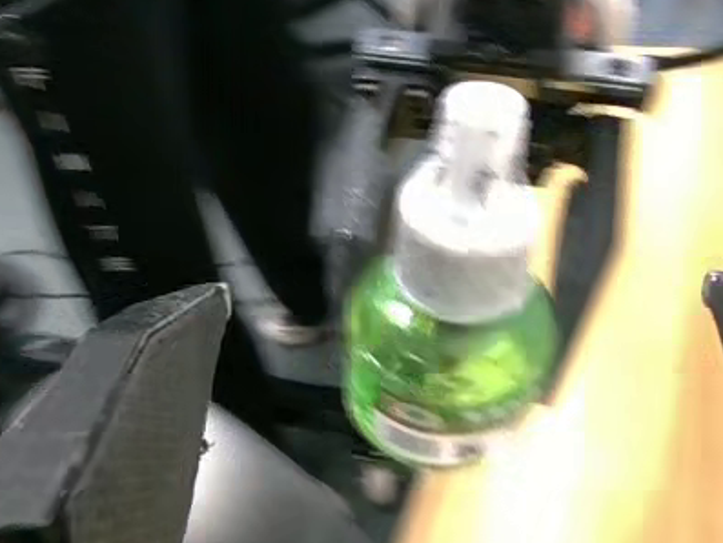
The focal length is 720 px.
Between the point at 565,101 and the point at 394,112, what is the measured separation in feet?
0.150

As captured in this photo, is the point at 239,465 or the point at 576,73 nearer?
the point at 576,73

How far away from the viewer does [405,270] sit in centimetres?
13.3

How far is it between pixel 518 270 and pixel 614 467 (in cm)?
20.3

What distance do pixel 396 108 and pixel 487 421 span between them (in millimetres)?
88

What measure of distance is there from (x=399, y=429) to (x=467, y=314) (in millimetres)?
32

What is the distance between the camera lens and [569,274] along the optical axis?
0.532 feet

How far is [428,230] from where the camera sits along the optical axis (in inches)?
4.84

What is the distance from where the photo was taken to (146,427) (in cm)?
7.5

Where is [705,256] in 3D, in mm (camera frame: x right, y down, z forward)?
(190, -8, 380)

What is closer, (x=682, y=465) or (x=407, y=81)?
(x=407, y=81)

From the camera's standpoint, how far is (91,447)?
0.215 ft

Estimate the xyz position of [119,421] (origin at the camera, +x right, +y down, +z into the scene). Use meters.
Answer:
(-0.023, 0.014, 0.070)

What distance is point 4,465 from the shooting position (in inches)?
2.60

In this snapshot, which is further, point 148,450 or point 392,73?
point 392,73

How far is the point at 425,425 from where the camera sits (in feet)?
0.478

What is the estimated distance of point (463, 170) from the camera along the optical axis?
0.120 m
